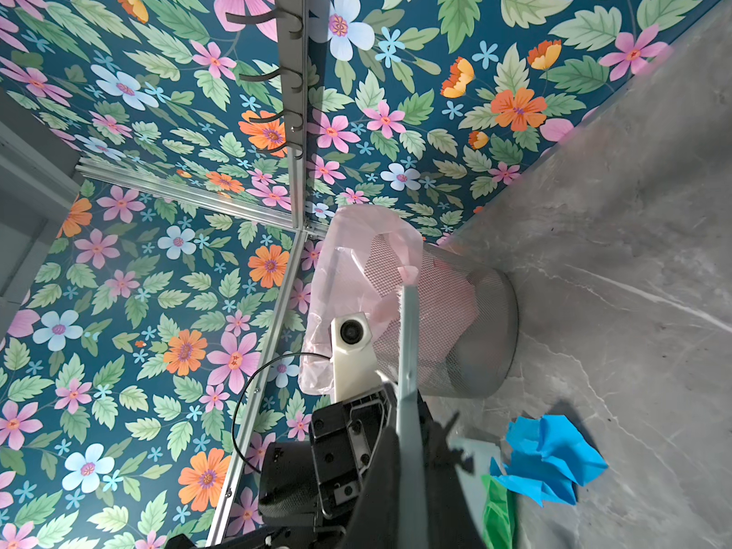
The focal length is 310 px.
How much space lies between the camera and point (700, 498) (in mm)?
192

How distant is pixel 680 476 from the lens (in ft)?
0.67

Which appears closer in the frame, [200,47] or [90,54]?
[200,47]

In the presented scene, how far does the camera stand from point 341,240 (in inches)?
14.59

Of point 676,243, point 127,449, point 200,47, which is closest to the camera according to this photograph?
point 676,243

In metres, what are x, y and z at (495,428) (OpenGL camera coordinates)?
(0.192, -0.212, -0.436)

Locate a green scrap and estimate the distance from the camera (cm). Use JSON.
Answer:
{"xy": [497, 514], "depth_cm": 38.6}

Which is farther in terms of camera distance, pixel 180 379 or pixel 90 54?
pixel 180 379

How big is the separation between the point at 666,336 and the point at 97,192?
1175 millimetres

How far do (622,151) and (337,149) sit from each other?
47.0 cm

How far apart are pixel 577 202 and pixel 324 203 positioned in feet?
1.97

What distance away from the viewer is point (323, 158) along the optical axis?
2.117 feet

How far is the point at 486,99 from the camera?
16.66 inches

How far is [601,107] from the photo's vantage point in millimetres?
366

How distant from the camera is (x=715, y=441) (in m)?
0.19

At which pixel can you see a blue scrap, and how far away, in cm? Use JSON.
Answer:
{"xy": [548, 459], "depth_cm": 31.4}

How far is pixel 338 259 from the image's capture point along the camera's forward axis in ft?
1.20

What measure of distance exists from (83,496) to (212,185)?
69.9 cm

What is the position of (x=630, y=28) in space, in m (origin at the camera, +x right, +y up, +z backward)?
(0.286, 0.250, -0.291)

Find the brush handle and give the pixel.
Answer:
[409,362]
